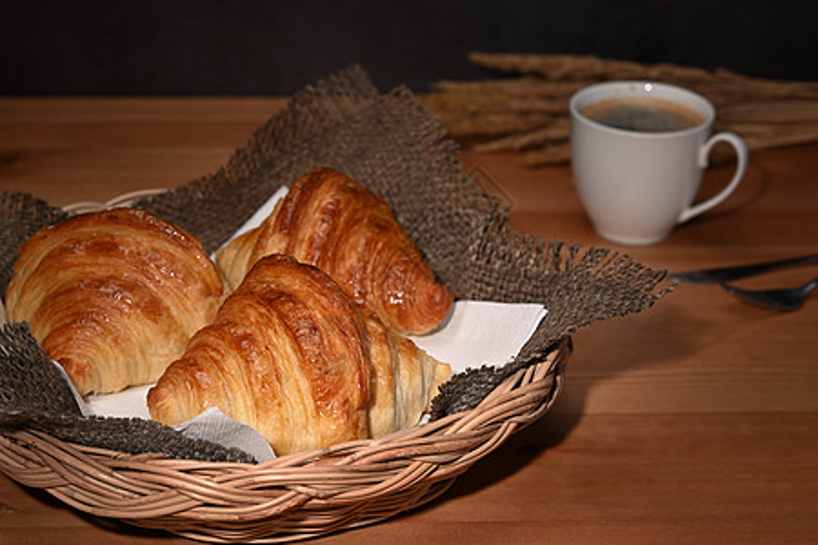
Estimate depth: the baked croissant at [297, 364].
About 24.3in.
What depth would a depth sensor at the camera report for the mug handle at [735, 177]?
About 32.6in.
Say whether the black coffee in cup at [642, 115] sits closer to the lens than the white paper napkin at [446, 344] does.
No.
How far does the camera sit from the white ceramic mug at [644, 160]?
About 31.2in.
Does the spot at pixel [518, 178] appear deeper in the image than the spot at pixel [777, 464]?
Yes.
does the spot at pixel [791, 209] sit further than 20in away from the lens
Yes.
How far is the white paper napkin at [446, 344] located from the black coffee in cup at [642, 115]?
About 8.3in.
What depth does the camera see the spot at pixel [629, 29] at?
About 41.1in.
